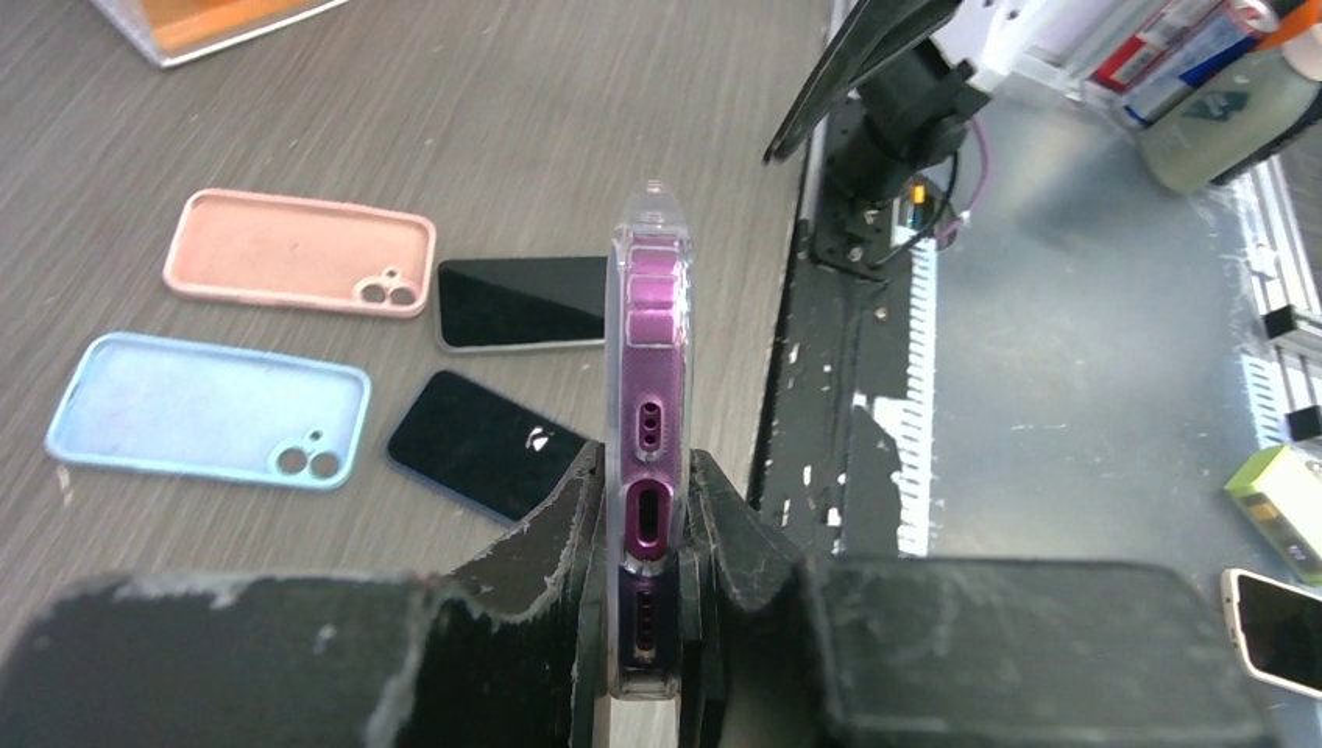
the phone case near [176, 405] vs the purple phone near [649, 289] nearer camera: The purple phone
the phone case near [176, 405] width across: 7.9 cm
